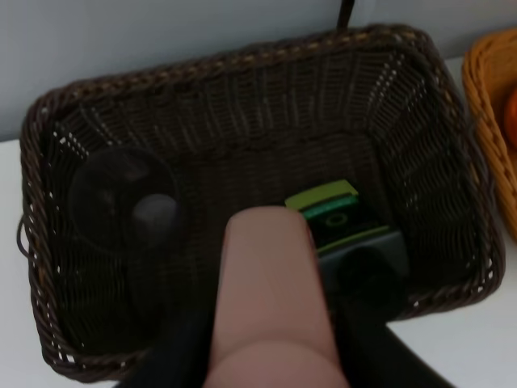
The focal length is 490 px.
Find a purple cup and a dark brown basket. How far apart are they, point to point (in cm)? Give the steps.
Purple cup: pixel (125, 202), depth ≈ 44.3 cm
Dark brown basket: pixel (452, 105), depth ≈ 34.8 cm
Offset across the image ≈ 26.5 cm
Depth offset = 44.3 - 34.8 = 9.5 cm
Distance = sqrt(offset across the image^2 + depth offset^2) = sqrt(26.5^2 + 9.5^2) = 28.2 cm
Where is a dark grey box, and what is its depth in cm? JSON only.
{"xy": [356, 242], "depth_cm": 35.2}
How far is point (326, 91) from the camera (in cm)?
41.8
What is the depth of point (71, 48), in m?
0.447
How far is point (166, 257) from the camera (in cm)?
43.6
